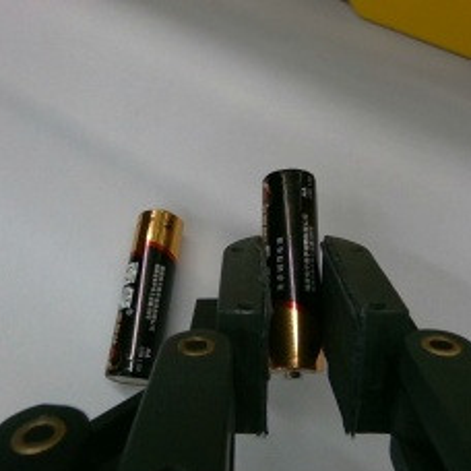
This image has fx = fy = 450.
- Which way would a fan aimed from the black-and-copper cylindrical battery at pixel (x=147, y=284) at the black-and-gold AA battery at pixel (x=288, y=184) push the air, right or left as seen by the camera?
- Right
- Looking from the camera, where would a wedge on the black-and-gold AA battery at pixel (x=288, y=184) stop it from drifting sideways into the black-and-copper cylindrical battery at pixel (x=147, y=284), left or right?
- Left
